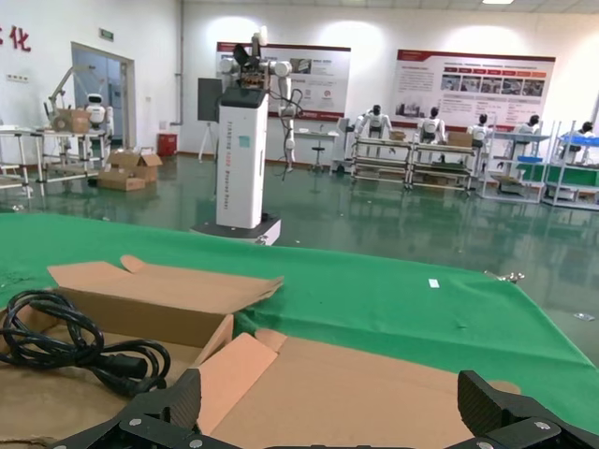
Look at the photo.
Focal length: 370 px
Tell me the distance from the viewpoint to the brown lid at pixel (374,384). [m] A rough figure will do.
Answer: 0.40
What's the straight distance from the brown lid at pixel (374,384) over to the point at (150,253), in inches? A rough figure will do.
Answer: 21
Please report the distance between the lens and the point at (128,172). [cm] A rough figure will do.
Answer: 491
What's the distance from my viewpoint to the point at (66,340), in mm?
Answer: 452
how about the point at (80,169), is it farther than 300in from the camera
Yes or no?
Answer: No
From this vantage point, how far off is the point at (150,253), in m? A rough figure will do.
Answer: 0.75
